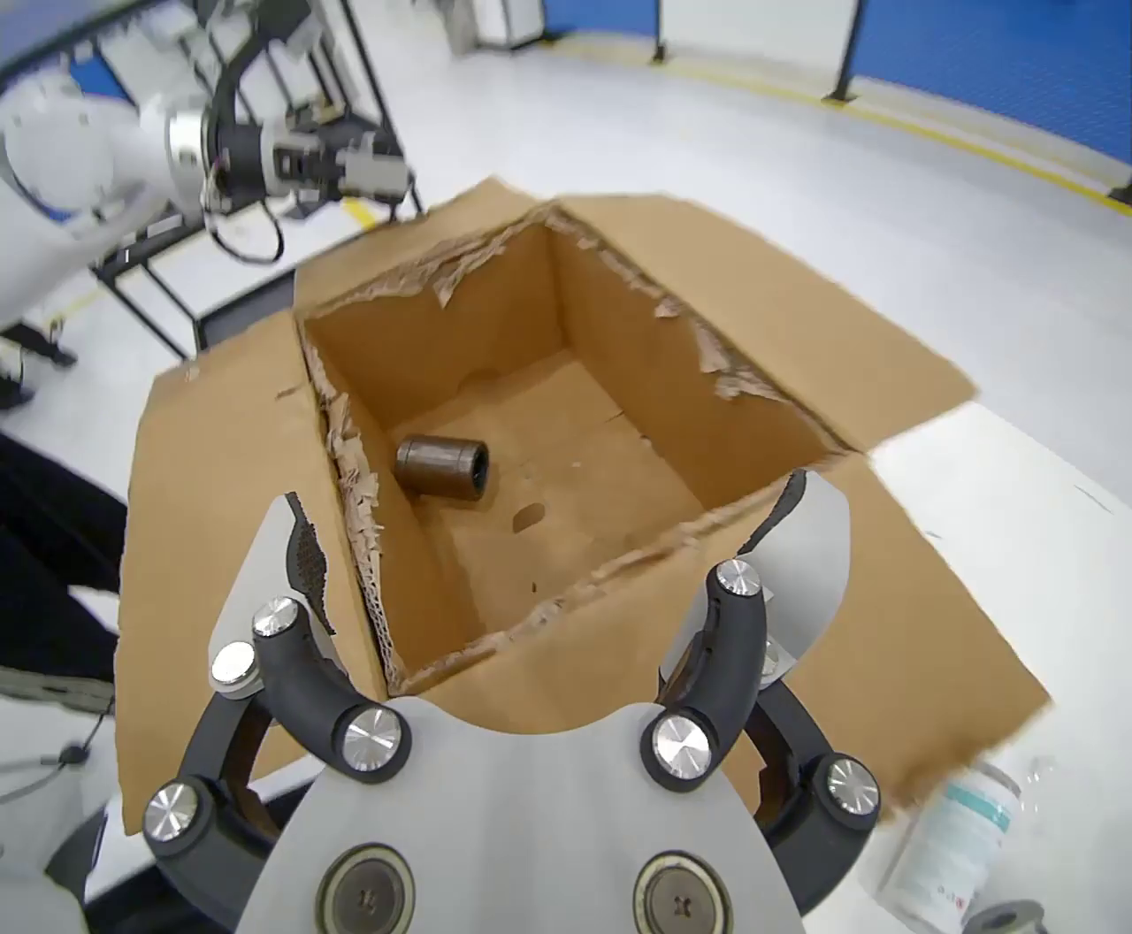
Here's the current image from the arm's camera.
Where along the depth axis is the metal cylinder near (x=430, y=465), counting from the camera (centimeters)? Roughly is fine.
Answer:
37
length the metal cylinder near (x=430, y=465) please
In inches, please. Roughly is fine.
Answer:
3
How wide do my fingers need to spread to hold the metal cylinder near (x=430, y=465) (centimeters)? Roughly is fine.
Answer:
5
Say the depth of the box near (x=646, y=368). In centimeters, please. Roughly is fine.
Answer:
33
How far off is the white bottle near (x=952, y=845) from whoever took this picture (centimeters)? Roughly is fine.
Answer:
19
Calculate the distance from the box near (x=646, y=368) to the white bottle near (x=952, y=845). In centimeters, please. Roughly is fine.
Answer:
34
